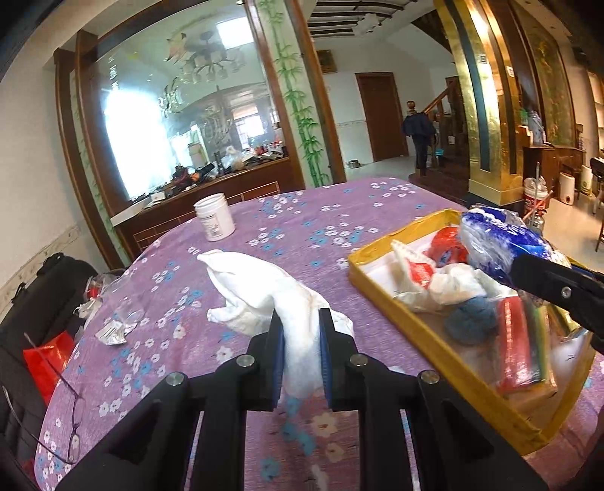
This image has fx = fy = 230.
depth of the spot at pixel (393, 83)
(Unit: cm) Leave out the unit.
377.6
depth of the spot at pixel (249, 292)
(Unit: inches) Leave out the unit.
4.7
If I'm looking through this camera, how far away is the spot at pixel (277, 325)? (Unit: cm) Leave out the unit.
10.3
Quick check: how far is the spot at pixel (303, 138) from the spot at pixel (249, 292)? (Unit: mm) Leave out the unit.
1374
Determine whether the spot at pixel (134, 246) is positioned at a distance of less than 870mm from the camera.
No
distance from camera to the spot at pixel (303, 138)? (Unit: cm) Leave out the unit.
128.8
